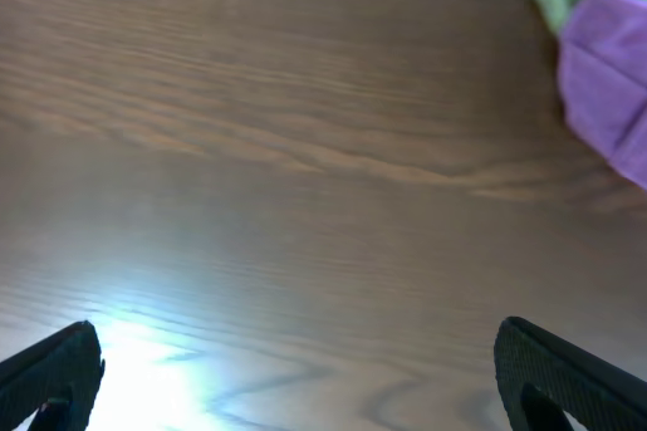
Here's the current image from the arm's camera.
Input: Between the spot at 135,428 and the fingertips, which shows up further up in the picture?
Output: In the picture, the fingertips appear further up.
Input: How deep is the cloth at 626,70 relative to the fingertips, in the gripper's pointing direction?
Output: Around 31.9 cm forward.
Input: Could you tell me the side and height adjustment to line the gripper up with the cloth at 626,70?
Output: Adjust 30.8 cm to the right and 2.7 cm up.
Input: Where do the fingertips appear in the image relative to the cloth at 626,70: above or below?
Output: The fingertips appear below the cloth at 626,70 in the image.
